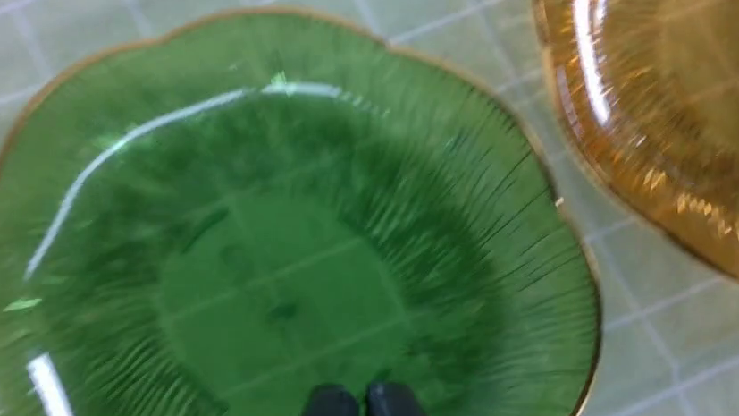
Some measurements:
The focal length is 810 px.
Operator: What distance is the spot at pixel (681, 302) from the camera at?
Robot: ~36.0 cm
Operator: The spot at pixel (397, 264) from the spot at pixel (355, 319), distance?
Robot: ~3.0 cm
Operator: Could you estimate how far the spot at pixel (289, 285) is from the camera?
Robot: ~34.8 cm
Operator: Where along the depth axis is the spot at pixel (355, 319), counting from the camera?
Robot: ~34.8 cm
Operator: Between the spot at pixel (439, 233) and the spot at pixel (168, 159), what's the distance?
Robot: ~11.9 cm
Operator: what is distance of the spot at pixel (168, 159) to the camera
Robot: ~33.5 cm
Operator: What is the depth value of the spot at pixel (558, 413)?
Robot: ~32.0 cm
